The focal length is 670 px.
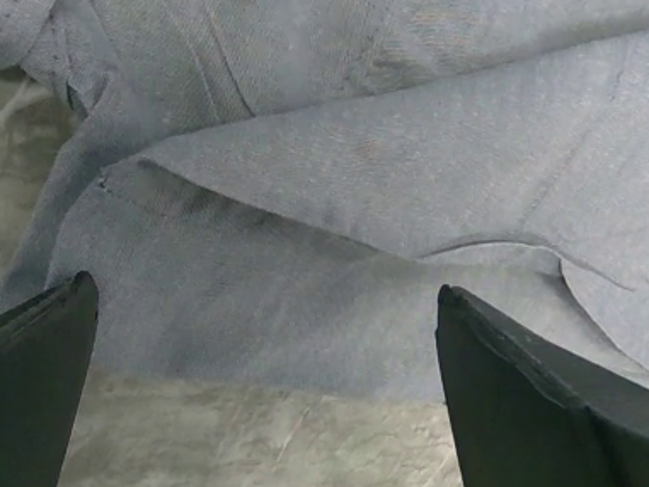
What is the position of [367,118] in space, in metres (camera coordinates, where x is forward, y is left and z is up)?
(0.180, -0.011, 0.034)

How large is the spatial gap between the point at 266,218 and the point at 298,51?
4.8 cm

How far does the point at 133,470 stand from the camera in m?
0.203

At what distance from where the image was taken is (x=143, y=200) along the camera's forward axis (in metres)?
0.171

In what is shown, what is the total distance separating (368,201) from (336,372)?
0.216 ft

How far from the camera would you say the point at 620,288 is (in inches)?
10.51

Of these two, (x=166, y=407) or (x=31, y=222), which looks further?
(x=166, y=407)

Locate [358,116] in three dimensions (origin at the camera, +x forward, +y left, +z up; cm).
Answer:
(17.9, -0.9, 3.4)

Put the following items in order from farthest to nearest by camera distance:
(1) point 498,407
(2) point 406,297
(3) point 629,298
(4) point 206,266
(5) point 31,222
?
1. (3) point 629,298
2. (2) point 406,297
3. (4) point 206,266
4. (5) point 31,222
5. (1) point 498,407

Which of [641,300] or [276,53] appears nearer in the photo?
[276,53]

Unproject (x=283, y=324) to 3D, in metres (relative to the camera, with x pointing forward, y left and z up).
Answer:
(0.207, 0.013, -0.025)

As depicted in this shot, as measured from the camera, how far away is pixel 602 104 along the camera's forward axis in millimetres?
212

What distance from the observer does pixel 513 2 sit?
212mm

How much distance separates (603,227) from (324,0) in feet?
0.429

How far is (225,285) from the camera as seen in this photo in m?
0.193

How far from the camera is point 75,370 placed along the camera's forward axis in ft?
0.447

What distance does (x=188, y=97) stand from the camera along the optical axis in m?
0.172

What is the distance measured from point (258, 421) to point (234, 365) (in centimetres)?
2.7

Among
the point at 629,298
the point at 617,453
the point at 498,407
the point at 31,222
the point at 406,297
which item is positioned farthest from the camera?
the point at 629,298

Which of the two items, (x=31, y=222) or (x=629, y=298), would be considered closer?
(x=31, y=222)

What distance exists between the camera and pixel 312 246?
0.203 m

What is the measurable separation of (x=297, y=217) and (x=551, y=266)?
0.363 feet
